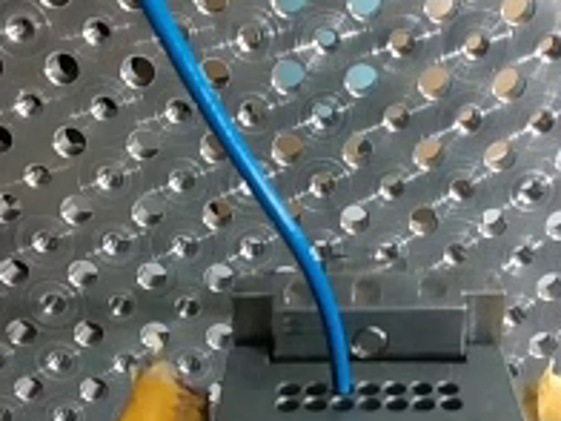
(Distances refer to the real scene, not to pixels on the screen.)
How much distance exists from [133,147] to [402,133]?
76 millimetres

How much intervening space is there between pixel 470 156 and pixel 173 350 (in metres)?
0.109

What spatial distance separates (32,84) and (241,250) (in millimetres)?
73

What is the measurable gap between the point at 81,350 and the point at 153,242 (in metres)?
0.044

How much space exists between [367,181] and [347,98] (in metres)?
0.025

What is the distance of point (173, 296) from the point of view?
0.263 meters

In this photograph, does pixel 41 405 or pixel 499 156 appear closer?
pixel 499 156

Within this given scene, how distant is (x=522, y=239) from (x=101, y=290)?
12.7cm

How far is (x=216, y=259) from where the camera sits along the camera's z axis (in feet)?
0.846

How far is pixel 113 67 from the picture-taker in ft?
0.787

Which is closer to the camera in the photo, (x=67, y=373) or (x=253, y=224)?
(x=253, y=224)

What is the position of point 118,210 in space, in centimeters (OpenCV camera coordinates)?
(-4.7, 0.0, 25.4)

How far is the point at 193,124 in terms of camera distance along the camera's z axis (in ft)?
0.801

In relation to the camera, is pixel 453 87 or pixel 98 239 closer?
pixel 453 87

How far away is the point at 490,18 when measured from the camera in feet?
0.755

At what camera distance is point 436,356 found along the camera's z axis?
0.395 feet

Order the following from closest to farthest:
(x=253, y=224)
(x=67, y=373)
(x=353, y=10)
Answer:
(x=353, y=10) → (x=253, y=224) → (x=67, y=373)

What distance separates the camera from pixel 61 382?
27.5 cm

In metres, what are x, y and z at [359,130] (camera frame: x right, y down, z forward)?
(0.022, -0.022, 0.242)

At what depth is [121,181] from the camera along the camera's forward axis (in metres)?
0.252

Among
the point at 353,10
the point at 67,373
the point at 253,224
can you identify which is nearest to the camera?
the point at 353,10

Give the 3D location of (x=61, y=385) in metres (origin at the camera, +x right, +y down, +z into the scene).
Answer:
(-0.069, 0.055, 0.275)

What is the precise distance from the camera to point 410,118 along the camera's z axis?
0.240m
